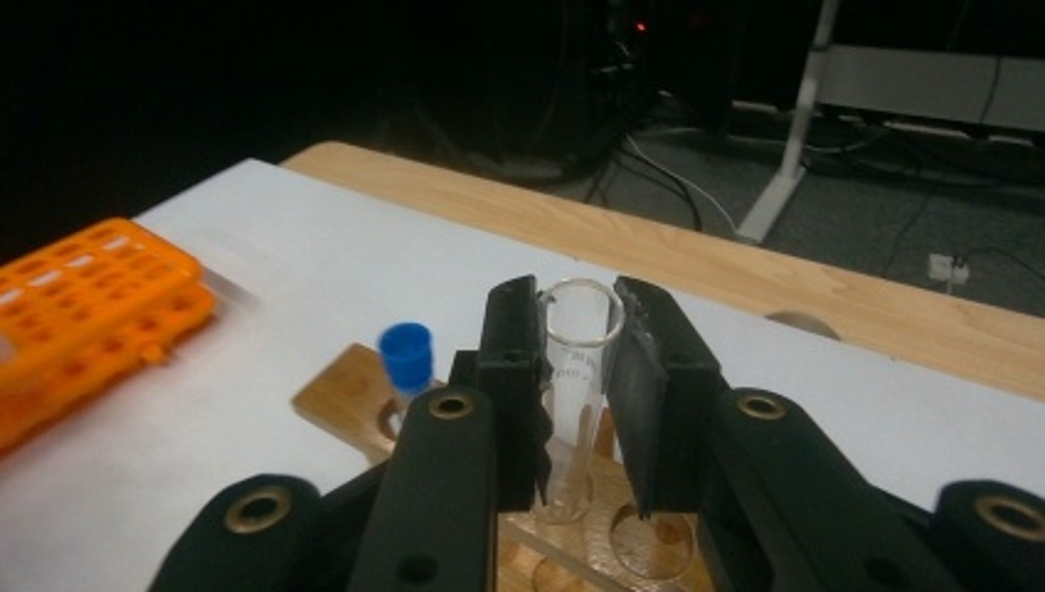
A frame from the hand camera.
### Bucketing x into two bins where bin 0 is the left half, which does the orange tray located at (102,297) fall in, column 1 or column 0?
Column 0.

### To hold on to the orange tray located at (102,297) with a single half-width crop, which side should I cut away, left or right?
Right.

